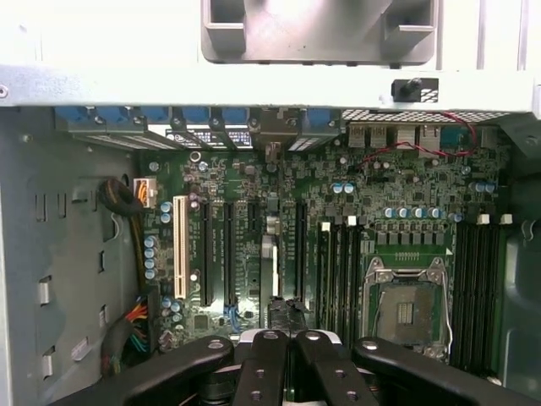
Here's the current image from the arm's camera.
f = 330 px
Input: The spot at pixel (x=510, y=331) — depth (inches)?
Output: 11.6 inches
Input: So how far away from us is the spot at pixel (x=263, y=172) in this picture (inches)?
Output: 11.3 inches
Input: I'd like the distance from the camera to the spot at pixel (x=76, y=272). Give it in inches.
Output: 7.8 inches
Input: Which is at less depth: the spot at pixel (x=243, y=156) or the spot at pixel (x=106, y=96)?
Output: the spot at pixel (x=106, y=96)
Input: What's the distance between the spot at pixel (x=76, y=272) and the spot at pixel (x=106, y=96) (inches)?
Output: 4.6 inches
Input: Say the depth of the spot at pixel (x=330, y=48). Give it in inches.
Output: 11.6 inches
Input: Depth of the spot at pixel (x=530, y=260) from the viewer (inches)?
Output: 10.8 inches
